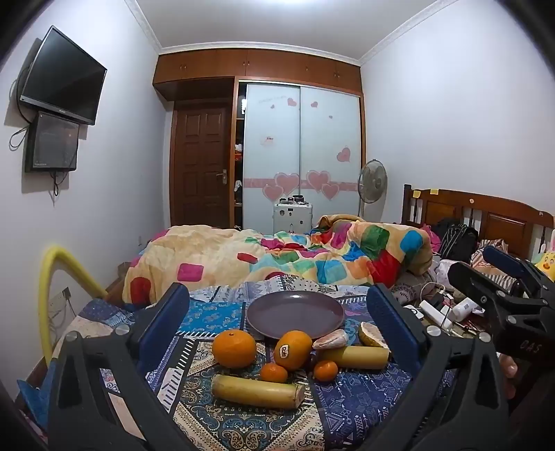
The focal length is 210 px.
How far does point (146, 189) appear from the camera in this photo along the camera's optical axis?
2.07m

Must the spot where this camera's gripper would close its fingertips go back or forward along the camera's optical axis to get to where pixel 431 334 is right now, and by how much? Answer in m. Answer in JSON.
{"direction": "back", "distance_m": 0.073}

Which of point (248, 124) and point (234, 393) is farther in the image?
point (248, 124)

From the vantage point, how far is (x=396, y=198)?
182.4 cm

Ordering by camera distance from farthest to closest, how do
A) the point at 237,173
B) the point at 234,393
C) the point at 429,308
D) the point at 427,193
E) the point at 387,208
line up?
the point at 237,173 > the point at 387,208 > the point at 427,193 > the point at 429,308 > the point at 234,393

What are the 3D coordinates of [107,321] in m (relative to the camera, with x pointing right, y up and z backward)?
(-0.492, -0.280, -0.414)

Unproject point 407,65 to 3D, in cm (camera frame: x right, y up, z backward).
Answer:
(119.7, 147.3, -128.9)

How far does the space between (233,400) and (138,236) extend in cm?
219.0

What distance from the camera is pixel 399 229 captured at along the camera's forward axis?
2.551 ft

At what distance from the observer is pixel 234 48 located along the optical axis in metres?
1.83

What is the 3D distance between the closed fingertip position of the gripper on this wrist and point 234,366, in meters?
0.22

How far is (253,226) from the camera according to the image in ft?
7.49

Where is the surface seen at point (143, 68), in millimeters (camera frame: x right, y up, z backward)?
(-1418, 1626, -1442)

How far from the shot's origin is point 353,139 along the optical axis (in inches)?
89.67

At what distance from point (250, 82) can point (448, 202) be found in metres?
2.25

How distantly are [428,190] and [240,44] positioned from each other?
250.4cm

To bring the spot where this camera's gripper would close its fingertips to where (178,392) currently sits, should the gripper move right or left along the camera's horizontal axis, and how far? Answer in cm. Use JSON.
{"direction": "left", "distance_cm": 13.5}

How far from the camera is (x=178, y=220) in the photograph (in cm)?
269.7

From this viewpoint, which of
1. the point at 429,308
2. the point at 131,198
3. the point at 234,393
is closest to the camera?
the point at 234,393

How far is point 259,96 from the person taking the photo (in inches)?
81.20

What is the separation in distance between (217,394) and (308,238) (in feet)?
3.71

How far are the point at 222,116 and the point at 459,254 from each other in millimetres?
2901

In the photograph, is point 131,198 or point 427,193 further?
point 131,198

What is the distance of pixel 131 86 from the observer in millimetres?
1343

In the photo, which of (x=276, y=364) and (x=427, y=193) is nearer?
(x=276, y=364)

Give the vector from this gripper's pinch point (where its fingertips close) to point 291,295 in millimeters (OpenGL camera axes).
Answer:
(31, -132, -351)

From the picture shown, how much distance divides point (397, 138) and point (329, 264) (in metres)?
1.64
